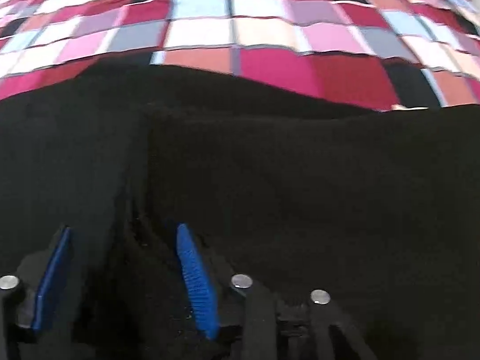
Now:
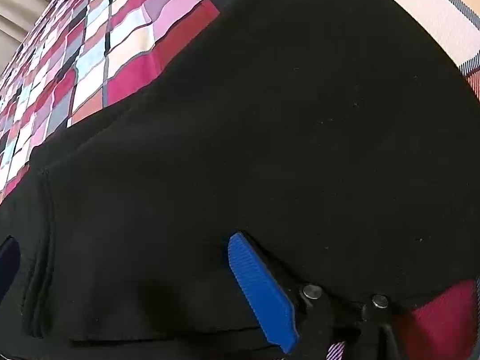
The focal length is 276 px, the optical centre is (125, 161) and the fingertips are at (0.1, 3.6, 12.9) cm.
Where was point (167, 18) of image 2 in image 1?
[324, 37]
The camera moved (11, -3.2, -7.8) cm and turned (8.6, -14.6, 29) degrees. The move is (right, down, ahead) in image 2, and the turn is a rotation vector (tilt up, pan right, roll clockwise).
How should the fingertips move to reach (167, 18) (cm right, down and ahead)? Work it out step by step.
Same point in image 1: (324, 37)
Lens distortion: too large to triangulate
Estimated depth ≈ 23.8 cm
Right of the camera ≈ 4.0 cm
Down from the camera ≈ -13.8 cm
Offset = (right, down, depth) − fingertips = (4.0, -13.8, 23.8) − (0.1, 3.6, 12.9) = (3.9, -17.4, 10.9) cm
Between the fingers? no
